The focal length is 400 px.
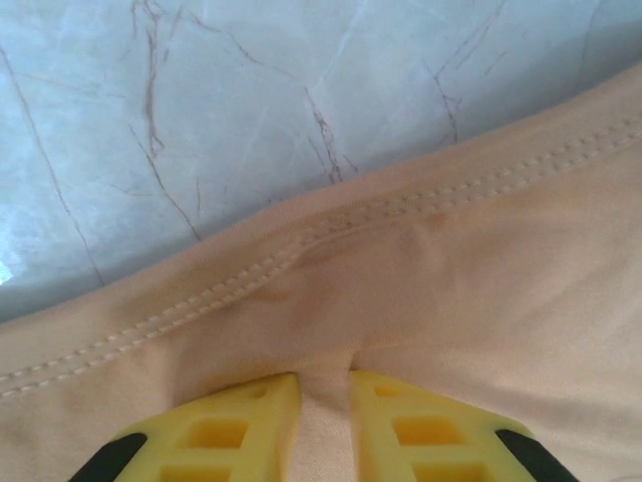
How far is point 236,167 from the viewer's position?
2.80 inches

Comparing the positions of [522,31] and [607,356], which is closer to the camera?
[522,31]

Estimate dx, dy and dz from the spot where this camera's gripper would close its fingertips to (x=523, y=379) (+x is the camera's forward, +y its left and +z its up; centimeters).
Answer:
(0.9, -5.3, 0.0)

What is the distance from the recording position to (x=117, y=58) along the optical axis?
62mm

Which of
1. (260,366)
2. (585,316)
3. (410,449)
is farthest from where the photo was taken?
(585,316)

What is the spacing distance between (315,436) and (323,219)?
54 mm

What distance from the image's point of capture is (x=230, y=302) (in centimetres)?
7.6

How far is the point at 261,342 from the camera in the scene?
0.261 ft

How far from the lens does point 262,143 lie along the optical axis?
0.07 metres

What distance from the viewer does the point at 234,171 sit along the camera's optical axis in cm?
7.1

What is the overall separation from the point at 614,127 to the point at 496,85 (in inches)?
1.09

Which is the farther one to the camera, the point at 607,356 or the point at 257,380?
the point at 607,356

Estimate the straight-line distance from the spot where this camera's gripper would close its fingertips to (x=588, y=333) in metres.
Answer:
0.07

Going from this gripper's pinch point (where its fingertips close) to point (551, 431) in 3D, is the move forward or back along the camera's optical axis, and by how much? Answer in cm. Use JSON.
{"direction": "forward", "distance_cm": 2.2}

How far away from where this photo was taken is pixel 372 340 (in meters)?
0.09

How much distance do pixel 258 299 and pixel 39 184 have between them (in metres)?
0.04

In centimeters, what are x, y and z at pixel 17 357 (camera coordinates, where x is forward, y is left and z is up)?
(7.2, 5.5, -2.1)

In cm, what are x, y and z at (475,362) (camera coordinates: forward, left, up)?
(9.5, -3.9, -2.9)

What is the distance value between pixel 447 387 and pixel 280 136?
72 millimetres

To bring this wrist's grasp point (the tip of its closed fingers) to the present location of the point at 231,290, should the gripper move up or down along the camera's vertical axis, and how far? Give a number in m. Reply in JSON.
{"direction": "up", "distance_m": 0.026}

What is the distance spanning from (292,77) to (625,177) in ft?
0.25

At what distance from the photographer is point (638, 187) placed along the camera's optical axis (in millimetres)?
88

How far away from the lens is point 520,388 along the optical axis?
103 millimetres

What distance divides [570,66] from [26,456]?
13.5 cm

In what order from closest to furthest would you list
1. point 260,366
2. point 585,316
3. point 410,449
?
point 410,449 < point 260,366 < point 585,316

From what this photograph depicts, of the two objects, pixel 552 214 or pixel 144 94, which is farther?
pixel 552 214

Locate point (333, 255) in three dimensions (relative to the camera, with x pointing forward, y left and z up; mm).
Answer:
(80, -4, -3)
